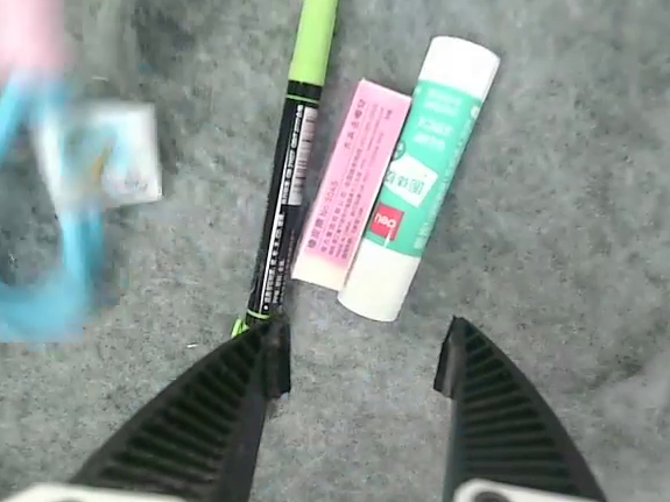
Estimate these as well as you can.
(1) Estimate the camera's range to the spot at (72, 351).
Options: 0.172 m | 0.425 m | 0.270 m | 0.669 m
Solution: 0.172 m
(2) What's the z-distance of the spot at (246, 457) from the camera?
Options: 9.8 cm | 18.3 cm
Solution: 9.8 cm
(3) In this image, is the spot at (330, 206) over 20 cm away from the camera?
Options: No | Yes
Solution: No
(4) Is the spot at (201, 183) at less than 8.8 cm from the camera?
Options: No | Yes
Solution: No
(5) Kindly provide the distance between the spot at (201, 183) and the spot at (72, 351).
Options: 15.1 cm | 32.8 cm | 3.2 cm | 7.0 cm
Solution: 7.0 cm
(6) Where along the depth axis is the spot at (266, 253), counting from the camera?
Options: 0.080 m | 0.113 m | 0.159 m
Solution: 0.159 m
